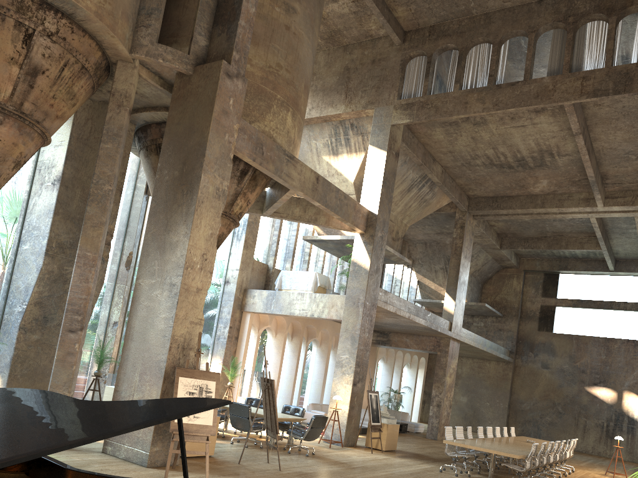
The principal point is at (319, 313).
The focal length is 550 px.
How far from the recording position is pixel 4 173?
857 centimetres

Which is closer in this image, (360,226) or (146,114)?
(146,114)

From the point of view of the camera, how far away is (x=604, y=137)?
15.0 m

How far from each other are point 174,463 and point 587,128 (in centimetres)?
1340

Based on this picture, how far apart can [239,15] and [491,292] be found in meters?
23.2

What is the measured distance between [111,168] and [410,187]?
1229 centimetres

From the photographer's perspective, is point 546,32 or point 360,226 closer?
point 360,226

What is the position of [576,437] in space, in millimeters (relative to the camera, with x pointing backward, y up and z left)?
(-26257, -5965, -12354)

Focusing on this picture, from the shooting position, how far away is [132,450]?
8.31 m

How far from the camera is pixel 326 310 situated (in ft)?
51.1

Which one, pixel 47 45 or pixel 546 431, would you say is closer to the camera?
pixel 47 45

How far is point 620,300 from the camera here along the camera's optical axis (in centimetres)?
5177

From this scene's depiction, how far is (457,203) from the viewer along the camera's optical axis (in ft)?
67.1

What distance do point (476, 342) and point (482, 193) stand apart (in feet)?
21.3

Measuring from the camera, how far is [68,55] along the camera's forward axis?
832 centimetres

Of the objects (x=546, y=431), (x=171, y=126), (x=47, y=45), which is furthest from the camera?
(x=546, y=431)

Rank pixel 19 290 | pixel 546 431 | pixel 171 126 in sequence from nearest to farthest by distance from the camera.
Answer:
pixel 171 126, pixel 19 290, pixel 546 431

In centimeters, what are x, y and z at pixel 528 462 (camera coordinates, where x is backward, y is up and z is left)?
(-1171, -319, -448)

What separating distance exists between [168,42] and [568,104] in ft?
29.6

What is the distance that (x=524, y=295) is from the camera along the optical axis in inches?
1131

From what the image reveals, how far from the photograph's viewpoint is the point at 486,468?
14.4 m

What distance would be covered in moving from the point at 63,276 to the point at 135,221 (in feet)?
13.1

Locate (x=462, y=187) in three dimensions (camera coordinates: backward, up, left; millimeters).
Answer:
(-20241, 4660, -5309)
